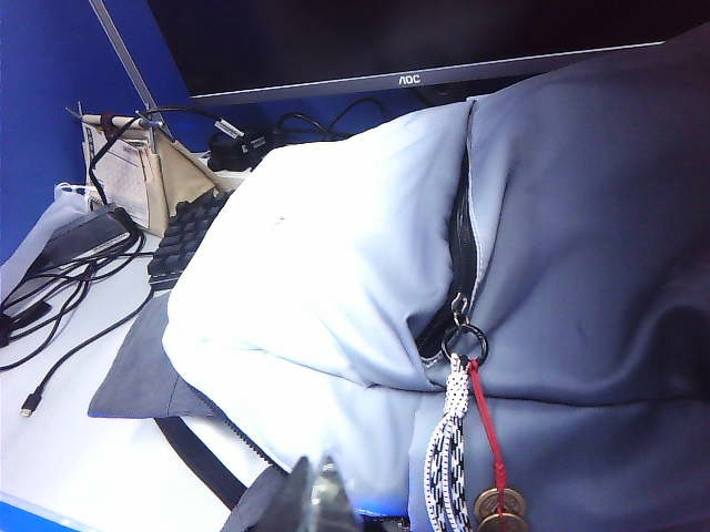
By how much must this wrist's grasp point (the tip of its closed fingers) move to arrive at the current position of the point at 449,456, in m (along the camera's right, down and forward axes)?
(0.049, 0.050, 0.134)

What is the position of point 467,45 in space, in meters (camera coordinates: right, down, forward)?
(0.103, -0.212, 0.490)

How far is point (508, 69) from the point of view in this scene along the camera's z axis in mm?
488

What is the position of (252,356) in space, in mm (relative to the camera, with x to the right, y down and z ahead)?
(-70, 59, 323)

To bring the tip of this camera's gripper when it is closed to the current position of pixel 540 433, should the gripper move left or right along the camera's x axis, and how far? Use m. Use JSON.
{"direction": "right", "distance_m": 0.088}

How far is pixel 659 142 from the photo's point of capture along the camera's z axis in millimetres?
292

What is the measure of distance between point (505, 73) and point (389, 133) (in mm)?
129

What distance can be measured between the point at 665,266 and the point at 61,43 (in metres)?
0.83

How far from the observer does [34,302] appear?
646 millimetres

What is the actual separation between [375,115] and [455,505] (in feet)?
1.84

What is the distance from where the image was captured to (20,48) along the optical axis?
68.7 centimetres

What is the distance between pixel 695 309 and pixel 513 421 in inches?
3.95

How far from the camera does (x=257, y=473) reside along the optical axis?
344 millimetres

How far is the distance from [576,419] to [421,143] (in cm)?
26.1

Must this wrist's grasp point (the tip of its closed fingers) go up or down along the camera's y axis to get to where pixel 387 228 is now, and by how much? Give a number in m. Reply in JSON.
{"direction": "up", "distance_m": 0.060}

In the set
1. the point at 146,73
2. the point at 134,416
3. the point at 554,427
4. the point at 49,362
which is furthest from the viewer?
the point at 146,73

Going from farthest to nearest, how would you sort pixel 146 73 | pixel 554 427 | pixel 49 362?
pixel 146 73
pixel 49 362
pixel 554 427

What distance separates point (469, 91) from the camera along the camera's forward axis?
54.0 cm

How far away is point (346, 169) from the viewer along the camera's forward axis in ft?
1.42

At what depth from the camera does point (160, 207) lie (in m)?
0.67

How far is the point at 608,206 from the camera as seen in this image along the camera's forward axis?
0.28 m

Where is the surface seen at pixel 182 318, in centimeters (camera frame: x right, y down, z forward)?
(-12.5, 3.8, 35.4)

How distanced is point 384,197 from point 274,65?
0.30m

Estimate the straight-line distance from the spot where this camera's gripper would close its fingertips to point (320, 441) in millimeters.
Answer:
188

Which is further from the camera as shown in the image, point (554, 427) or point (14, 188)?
point (14, 188)

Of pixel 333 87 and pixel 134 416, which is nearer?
pixel 134 416
